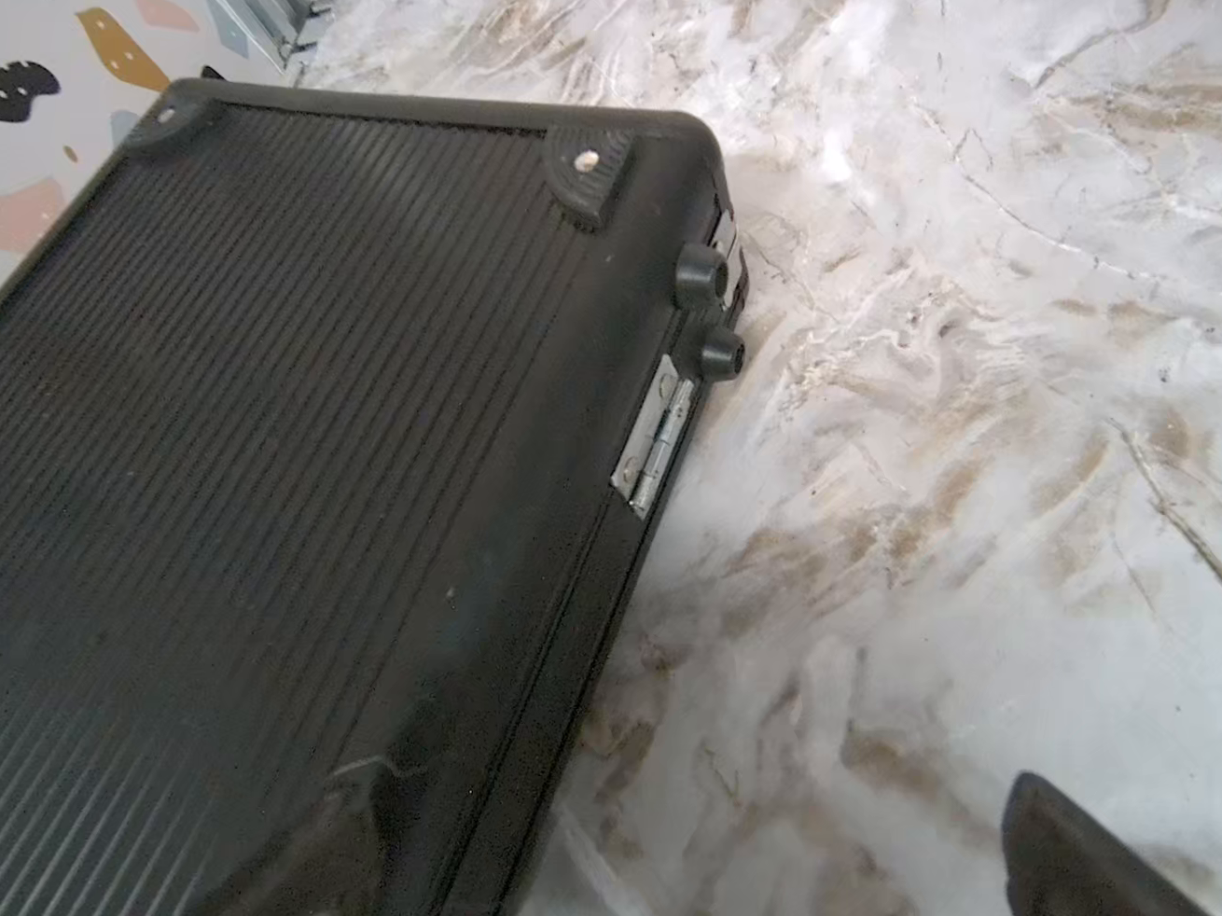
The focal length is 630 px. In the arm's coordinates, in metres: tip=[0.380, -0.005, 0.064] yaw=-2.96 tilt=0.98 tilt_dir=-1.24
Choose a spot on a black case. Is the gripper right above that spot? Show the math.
Black case: pixel (227, 551)
Going straight down, the gripper lands at: (738, 813)
Offset right in the picture ≈ -0.095 m
Offset up in the picture ≈ 0.045 m
Picture right, in the arm's axes = (cos(yaw), sin(yaw)) = (cos(-2.96), sin(-2.96)) = (-0.984, -0.181)
Picture up, in the arm's axes = (-sin(yaw), cos(yaw)) = (0.181, -0.984)
Move = offset right × picture right + offset up × picture up = -0.095 × (-0.984, -0.181) + 0.045 × (0.181, -0.984) = (0.102, -0.027) m
New position = tip + move = (0.380, -0.005) + (0.102, -0.027) = (0.482, -0.032) m
Length of the move = √(0.102² + (-0.027)²) = 0.106 m
Lined up (within 0.02 m)? 0.106 ≥ 0.02, so no
